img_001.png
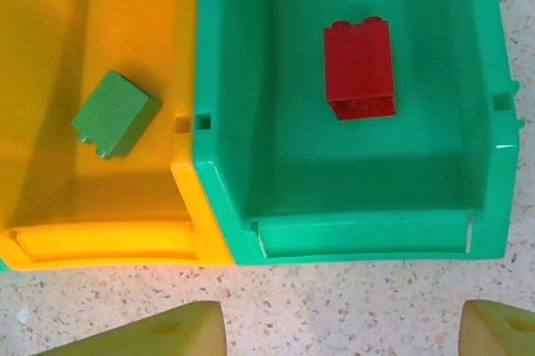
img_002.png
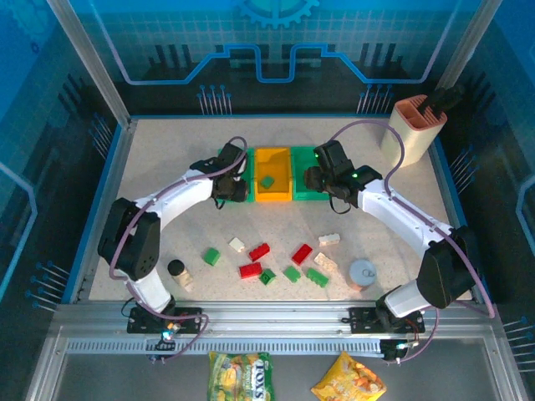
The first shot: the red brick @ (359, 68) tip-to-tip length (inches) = 1.9
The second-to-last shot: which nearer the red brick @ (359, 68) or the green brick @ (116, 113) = red brick
